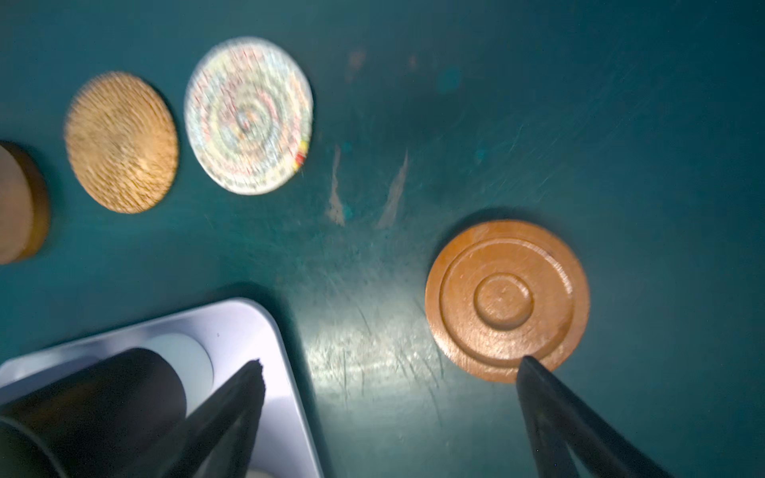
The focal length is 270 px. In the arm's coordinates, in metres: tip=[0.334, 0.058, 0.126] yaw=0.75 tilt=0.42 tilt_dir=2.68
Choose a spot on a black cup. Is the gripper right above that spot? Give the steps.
Black cup: pixel (91, 397)
Where the gripper would land: (403, 278)
Error right in the image ~ -0.175 m
Error up in the image ~ -0.050 m
Image right, in the arm's axes = (cos(yaw), sin(yaw)) = (cos(0.75), sin(0.75)) = (0.732, 0.682)
Image up, in the arm's axes = (-sin(yaw), cos(yaw)) = (-0.682, 0.732)
Move = error right * image right + error up * image up = -0.175 * (0.732, 0.682) + (-0.050) * (-0.682, 0.732) = (-0.094, -0.156) m
Goal = tip + move = (0.334, 0.058) + (-0.094, -0.156) = (0.240, -0.098) m
Length of the move = sqrt((-0.094)**2 + (-0.156)**2) = 0.182 m
Lined up (within 0.02 m)? 0.182 >= 0.02, so no
